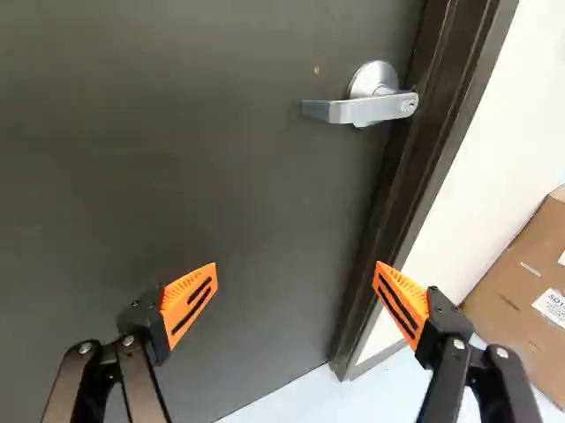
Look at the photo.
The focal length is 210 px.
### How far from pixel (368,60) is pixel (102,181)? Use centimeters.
34.4

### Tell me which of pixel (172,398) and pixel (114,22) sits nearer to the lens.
pixel (114,22)

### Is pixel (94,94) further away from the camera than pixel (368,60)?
No.

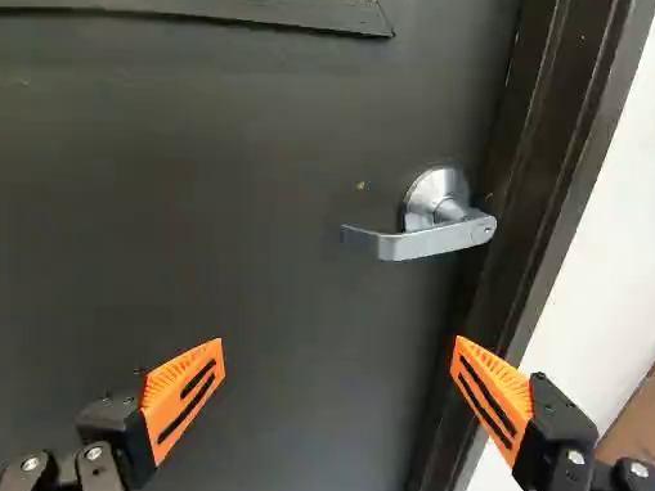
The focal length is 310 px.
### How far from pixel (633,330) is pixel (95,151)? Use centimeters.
82.9

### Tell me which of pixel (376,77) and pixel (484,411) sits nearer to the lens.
pixel (484,411)

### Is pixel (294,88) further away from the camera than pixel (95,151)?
Yes.

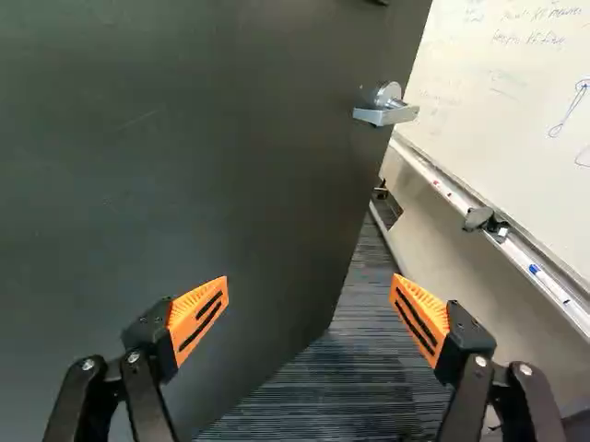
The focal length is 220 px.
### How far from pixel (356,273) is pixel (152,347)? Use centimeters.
135.0

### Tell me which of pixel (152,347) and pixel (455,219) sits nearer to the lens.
pixel (152,347)

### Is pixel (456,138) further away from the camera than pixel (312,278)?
Yes.

